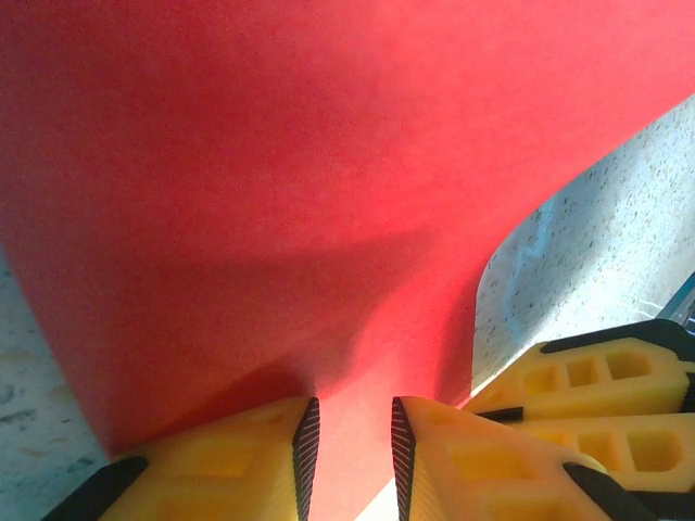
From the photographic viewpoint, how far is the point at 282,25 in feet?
0.18

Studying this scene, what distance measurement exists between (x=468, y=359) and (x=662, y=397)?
0.169ft

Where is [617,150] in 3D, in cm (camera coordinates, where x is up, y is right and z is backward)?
(4.2, 10.3, -15.9)

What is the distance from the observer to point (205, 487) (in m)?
0.06

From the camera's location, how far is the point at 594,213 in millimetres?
168

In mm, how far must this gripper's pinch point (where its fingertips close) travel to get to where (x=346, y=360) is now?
12

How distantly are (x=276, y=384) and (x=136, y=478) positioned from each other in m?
0.03

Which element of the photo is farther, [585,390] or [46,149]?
[585,390]

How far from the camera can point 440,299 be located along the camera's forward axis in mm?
112

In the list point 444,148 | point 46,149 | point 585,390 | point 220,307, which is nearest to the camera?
point 46,149

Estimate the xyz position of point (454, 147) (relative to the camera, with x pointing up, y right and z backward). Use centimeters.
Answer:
(2.4, 2.3, -8.9)

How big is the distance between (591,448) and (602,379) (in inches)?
0.86

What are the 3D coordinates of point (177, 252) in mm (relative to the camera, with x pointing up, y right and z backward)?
(1, -24, -59)

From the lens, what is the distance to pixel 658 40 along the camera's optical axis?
13.7cm

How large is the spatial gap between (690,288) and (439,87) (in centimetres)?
52.0

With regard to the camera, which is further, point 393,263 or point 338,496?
point 338,496

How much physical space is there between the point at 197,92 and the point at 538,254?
0.417ft

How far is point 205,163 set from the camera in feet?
0.18

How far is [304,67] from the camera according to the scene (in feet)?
0.20

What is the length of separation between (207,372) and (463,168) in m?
0.07

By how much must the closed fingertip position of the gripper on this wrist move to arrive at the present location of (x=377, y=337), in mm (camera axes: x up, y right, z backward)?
(16, 6, -5)

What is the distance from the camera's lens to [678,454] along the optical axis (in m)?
0.09

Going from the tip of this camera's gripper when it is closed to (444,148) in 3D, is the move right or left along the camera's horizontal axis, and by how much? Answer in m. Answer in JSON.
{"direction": "right", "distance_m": 0.019}

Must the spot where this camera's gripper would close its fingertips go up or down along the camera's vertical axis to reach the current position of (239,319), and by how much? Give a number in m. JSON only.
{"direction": "up", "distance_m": 0.024}

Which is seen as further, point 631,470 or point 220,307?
point 631,470

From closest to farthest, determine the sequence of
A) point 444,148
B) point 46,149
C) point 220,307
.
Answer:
point 46,149
point 220,307
point 444,148

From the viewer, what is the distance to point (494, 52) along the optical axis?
0.09 meters
